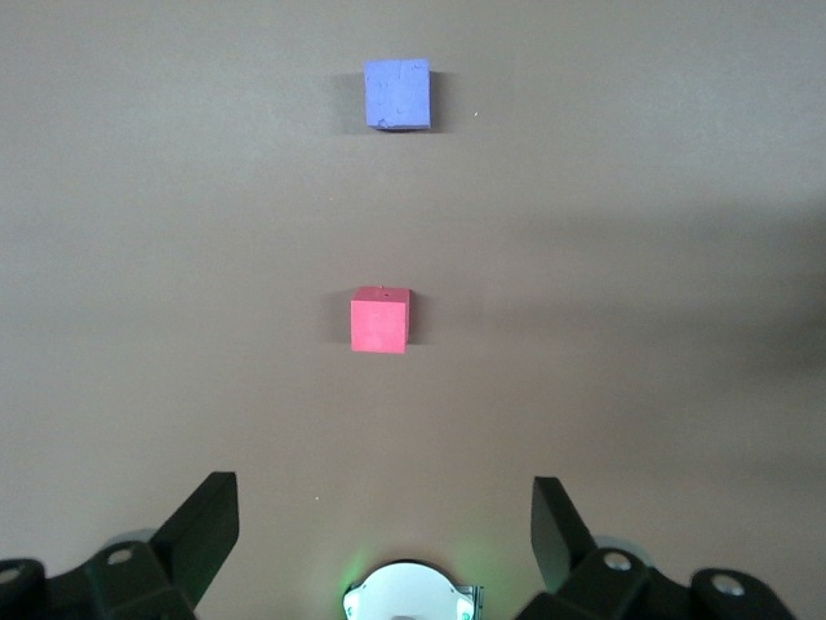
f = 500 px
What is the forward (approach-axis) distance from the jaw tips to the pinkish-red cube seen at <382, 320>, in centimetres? approx. 38.5 cm
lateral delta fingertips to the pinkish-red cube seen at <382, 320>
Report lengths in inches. left: 1.1 in
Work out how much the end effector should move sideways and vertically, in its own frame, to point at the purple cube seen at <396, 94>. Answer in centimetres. left: 1.0 cm, up: 24.5 cm
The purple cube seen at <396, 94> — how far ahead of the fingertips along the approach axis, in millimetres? approx. 336 mm
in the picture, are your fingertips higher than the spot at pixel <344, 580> yes
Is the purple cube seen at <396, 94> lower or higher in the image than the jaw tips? higher
